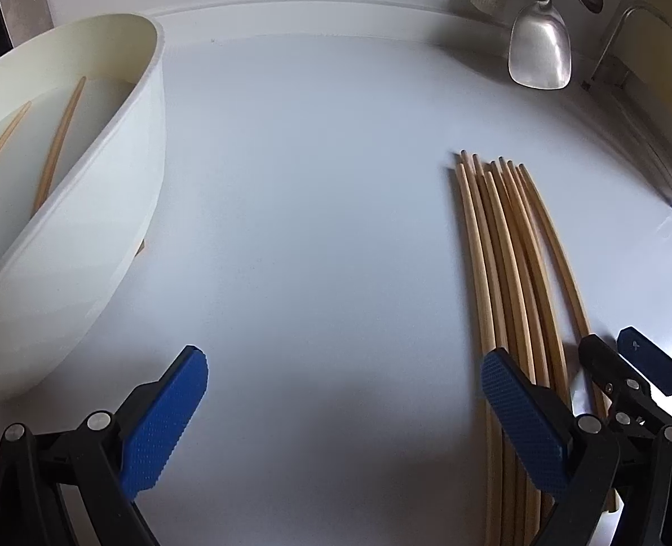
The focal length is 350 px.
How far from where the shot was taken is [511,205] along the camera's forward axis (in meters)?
0.194

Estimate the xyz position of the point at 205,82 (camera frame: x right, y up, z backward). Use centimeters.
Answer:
(-10.9, 15.5, -23.9)

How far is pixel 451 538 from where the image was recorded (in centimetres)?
11.0

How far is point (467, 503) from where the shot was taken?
11.8 centimetres

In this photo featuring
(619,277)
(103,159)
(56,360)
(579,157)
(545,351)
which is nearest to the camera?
(103,159)

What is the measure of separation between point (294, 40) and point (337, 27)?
5.0 cm

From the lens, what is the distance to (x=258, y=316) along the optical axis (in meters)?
0.153

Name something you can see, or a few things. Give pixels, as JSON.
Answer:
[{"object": "white tub", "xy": [35, 214]}]

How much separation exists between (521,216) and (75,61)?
1.166 feet

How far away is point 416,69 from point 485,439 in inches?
11.82

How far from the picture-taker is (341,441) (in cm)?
13.0

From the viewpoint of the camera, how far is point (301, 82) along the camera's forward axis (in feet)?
0.803

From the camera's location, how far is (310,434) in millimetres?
130

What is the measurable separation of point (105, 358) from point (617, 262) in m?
0.319

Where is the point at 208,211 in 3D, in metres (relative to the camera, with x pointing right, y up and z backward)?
(-0.069, 0.033, -0.177)

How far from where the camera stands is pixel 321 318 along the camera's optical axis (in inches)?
6.09

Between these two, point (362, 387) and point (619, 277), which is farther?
point (619, 277)

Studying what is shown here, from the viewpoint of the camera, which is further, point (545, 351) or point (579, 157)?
point (579, 157)
